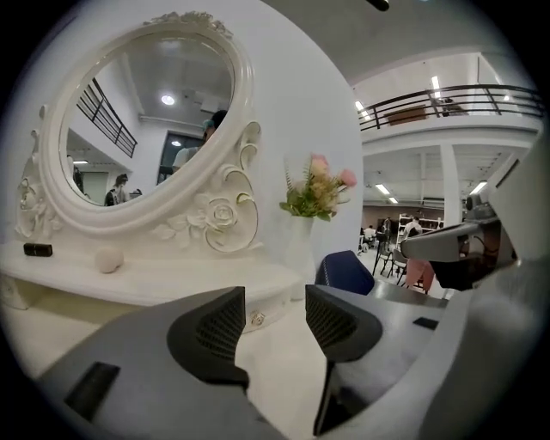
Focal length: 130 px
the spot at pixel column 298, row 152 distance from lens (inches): 15.1
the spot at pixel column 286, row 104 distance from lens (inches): 13.5
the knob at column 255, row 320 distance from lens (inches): 6.9
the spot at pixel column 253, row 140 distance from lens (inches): 11.2
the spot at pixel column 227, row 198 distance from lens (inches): 10.3
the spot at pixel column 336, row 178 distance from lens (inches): 10.3
